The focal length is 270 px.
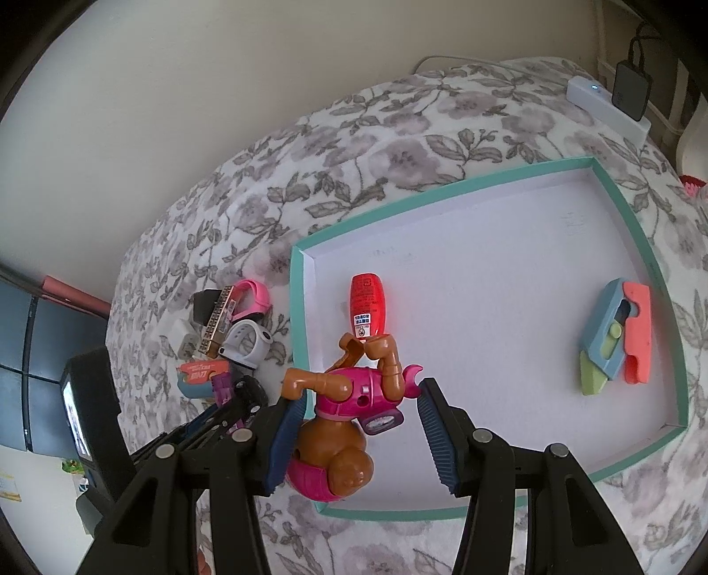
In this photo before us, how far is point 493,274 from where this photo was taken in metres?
0.183

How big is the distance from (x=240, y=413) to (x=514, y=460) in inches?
8.35

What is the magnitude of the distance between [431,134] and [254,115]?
0.336m

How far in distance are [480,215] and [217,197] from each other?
0.421 m

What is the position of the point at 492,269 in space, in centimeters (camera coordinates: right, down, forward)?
(10.0, -3.2, 18.4)

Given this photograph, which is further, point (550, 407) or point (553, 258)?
point (553, 258)

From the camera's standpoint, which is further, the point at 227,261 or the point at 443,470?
the point at 227,261

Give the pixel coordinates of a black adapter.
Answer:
(631, 91)

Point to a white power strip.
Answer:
[606,104]

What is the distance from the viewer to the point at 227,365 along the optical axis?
24.2 cm

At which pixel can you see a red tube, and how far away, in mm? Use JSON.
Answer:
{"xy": [366, 305], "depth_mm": 199}

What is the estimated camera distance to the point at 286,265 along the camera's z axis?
0.274 m

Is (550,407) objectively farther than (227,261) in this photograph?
No

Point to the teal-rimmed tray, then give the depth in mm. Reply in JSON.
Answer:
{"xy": [443, 190], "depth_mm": 191}

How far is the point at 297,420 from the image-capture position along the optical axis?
3.85 inches

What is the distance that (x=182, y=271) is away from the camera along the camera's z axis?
0.386 meters

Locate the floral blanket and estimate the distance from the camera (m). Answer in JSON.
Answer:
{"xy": [398, 146], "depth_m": 0.251}

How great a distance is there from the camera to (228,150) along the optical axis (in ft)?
1.411

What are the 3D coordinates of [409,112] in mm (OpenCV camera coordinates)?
(63, -246, 265)

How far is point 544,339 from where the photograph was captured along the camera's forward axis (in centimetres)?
15.6

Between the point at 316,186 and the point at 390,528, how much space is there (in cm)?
34.6

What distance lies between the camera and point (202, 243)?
37.2cm
